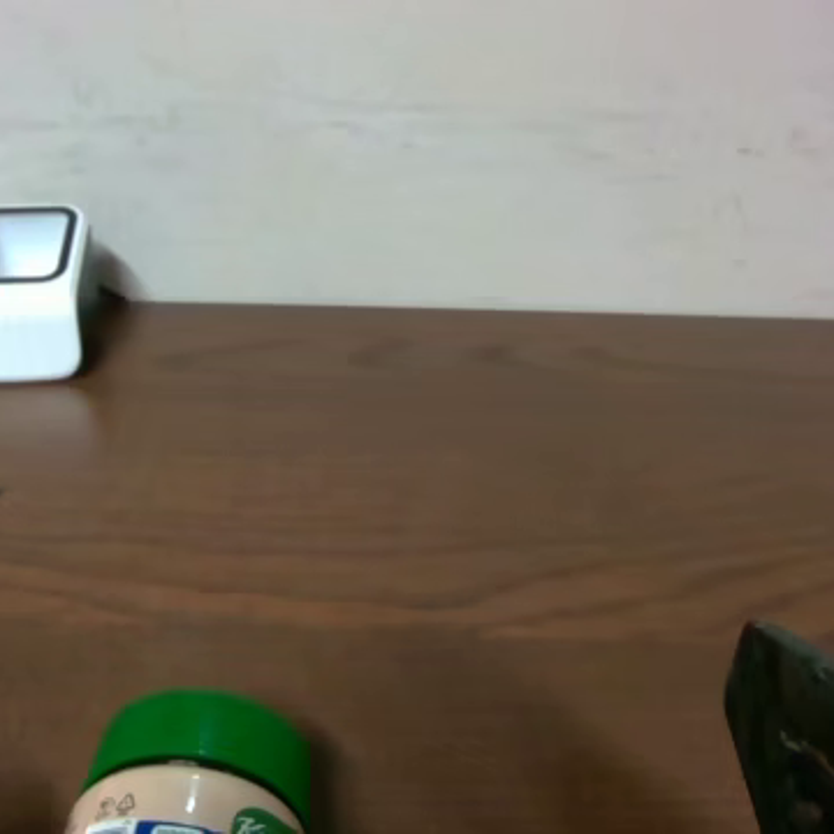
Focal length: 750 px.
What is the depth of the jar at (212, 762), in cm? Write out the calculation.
True span ≈ 5.9 cm
Edge pixels: (93, 762), (306, 762)
Span in pixels = 306 − 93 = 213 px
Depth = focal length × true span ÷ span in pixels = 750 × 5.9 ÷ 213 = 20.8 cm
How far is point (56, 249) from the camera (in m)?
0.516
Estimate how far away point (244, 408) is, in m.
0.478
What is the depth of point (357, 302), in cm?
61.8
